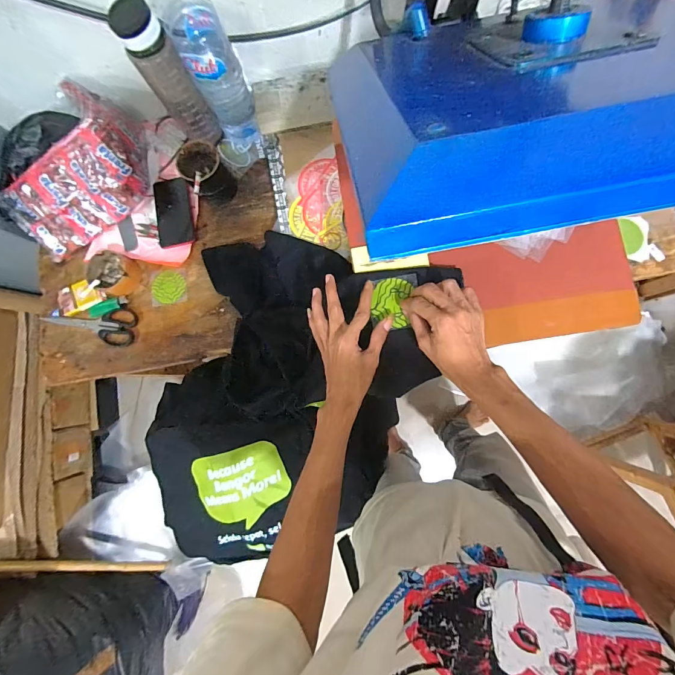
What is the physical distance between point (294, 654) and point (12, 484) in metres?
1.06

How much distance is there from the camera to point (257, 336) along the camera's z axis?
63.7 centimetres

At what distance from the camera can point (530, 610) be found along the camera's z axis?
0.25 metres

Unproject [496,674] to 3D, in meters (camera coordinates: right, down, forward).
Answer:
(0.105, 0.221, 0.226)

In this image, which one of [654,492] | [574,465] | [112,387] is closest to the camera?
[574,465]

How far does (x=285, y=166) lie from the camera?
0.66 m

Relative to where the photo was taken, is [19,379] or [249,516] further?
[19,379]

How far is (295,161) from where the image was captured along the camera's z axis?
0.66m

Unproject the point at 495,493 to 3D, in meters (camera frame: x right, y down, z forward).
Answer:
(0.260, 0.254, 0.555)

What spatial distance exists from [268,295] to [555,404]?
116.0 cm

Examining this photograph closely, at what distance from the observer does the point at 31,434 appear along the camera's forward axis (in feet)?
3.31

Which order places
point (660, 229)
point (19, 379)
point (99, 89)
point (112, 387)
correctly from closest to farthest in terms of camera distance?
point (660, 229) < point (99, 89) < point (19, 379) < point (112, 387)

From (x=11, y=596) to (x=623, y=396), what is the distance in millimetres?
1838

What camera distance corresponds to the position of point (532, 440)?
348 millimetres

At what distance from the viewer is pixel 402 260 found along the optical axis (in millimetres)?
478

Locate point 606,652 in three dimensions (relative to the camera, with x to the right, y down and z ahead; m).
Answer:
(0.178, 0.207, 0.223)

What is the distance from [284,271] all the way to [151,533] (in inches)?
46.61

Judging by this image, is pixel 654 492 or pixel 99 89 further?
pixel 654 492

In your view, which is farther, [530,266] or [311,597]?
[530,266]

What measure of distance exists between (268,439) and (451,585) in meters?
0.45

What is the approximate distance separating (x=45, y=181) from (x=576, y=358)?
155.3 centimetres

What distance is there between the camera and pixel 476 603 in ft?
0.86

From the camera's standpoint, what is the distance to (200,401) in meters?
0.67
